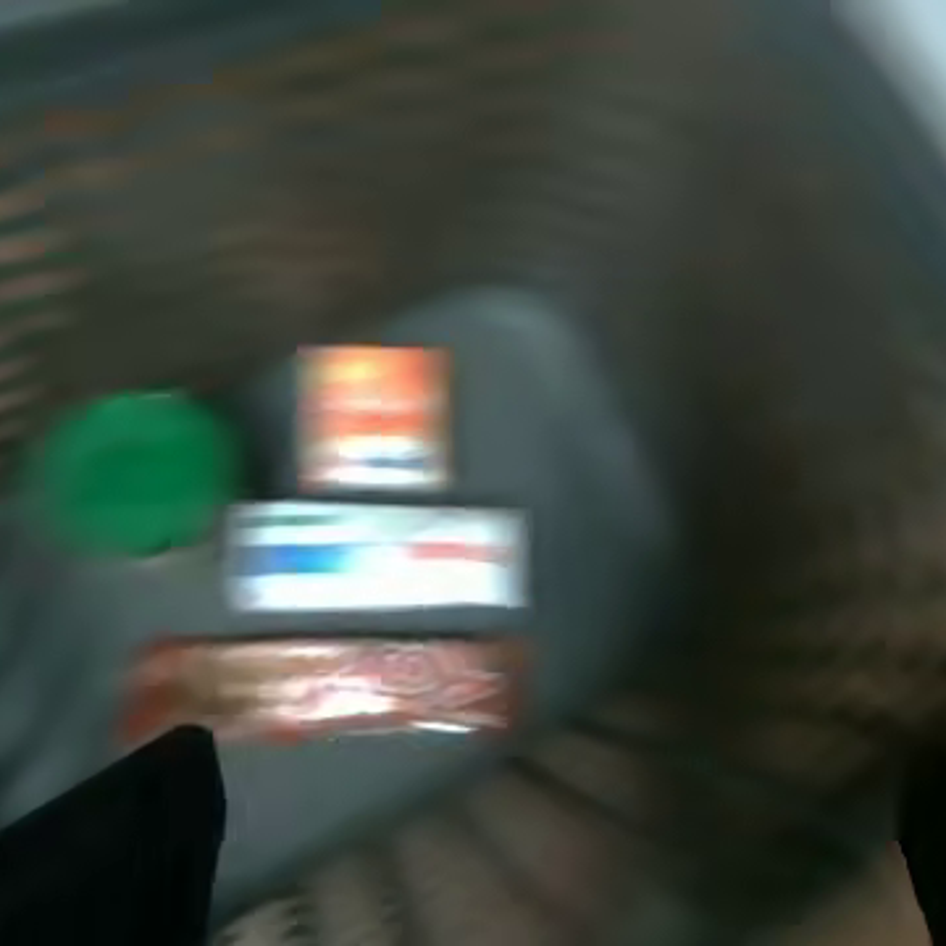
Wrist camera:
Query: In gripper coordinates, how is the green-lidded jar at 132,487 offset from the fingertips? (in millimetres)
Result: left: 195, down: 106, forward: 278
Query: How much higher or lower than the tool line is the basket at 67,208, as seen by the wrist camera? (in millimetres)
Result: up: 28
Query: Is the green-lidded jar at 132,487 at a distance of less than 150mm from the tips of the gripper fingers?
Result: no
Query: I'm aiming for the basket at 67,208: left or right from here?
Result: left
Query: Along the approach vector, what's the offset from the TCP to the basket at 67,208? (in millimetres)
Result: 220
